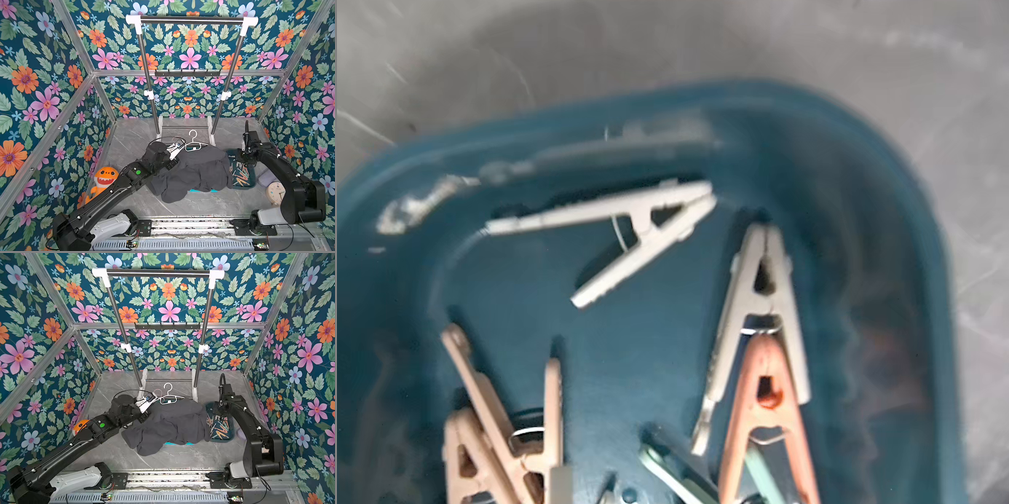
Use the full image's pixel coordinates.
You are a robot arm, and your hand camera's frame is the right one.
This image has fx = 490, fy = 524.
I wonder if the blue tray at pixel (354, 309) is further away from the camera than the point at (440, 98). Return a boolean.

False

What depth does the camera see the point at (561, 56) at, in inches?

7.2 in

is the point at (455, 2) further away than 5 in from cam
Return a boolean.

True

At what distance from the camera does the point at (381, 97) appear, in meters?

0.174 m

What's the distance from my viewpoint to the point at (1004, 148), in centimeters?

19.8 cm

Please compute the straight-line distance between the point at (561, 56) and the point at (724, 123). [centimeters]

7.9 cm

